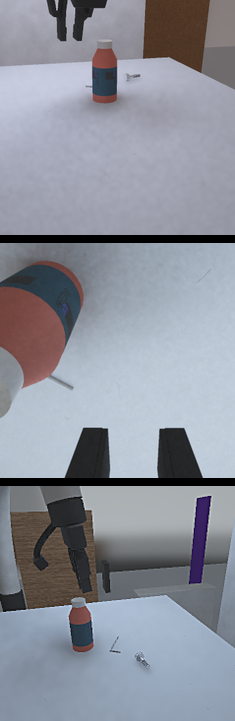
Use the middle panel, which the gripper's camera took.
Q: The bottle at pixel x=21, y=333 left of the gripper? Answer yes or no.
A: yes
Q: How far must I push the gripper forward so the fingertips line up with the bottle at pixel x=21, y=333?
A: around 16 millimetres
